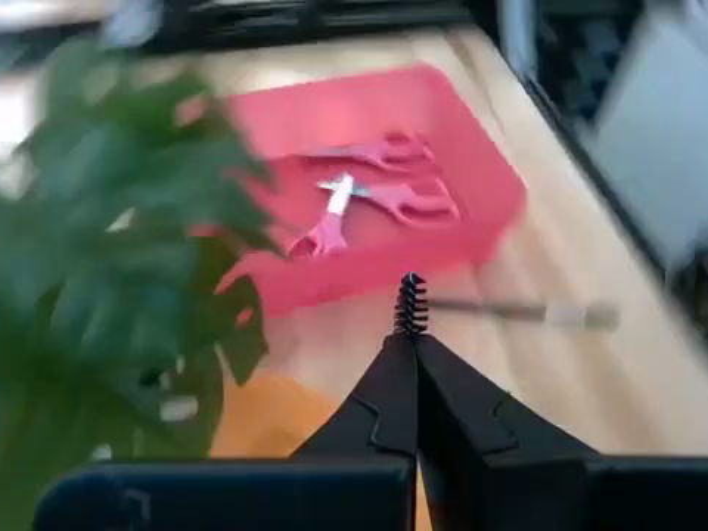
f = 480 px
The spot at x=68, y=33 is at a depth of 546 mm.
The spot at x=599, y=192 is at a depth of 430 mm.
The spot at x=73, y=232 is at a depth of 130 mm.
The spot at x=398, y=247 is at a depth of 328 mm.
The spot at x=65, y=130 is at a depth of 141 mm.
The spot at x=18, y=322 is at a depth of 122 mm.
